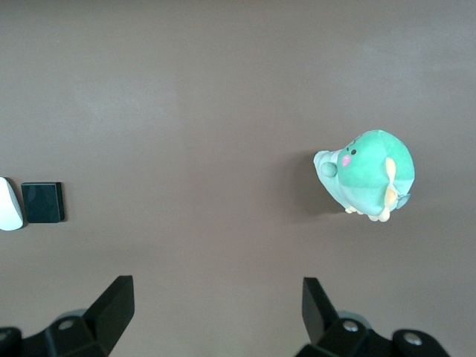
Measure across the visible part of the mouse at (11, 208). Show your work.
Actual size ≈ 9.2 cm
Edges: (11, 187), (11, 230)
Size in the image = 230 - 187 = 43 px
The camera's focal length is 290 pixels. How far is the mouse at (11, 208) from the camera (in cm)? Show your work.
Depth = focal length · actual size / size in the image = 290 · 9.2 / 43 = 62.0 cm
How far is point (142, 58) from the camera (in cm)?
54.6
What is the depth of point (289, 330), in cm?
63.2
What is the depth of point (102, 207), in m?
0.596
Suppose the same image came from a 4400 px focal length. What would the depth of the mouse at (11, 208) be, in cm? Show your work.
Depth = focal length · actual size / size in the image = 4400 · 9.2 / 43 = 941.4 cm
